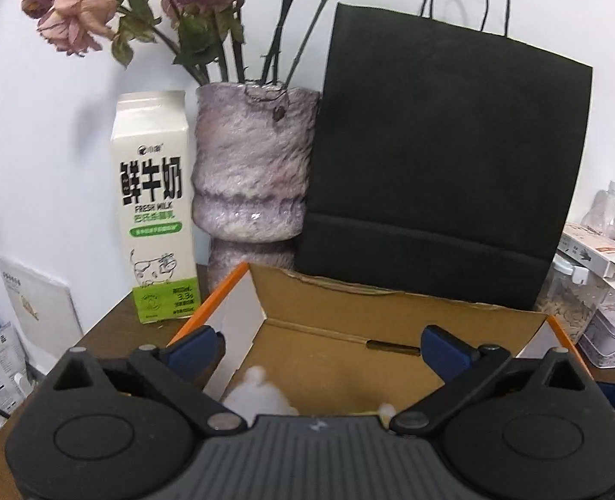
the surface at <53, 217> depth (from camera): 520mm.
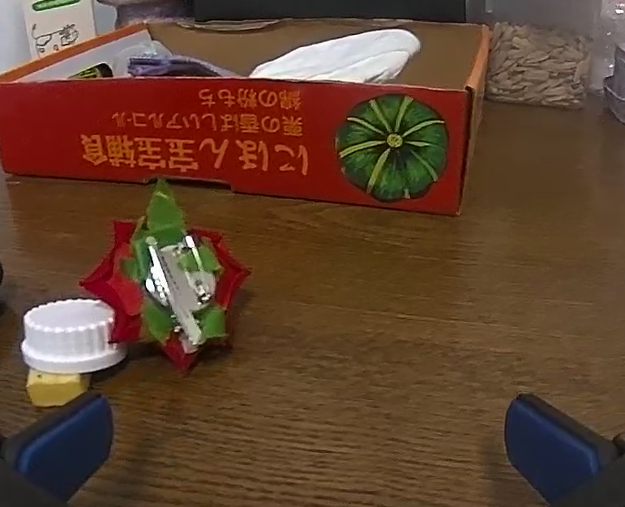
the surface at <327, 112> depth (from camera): 307mm.
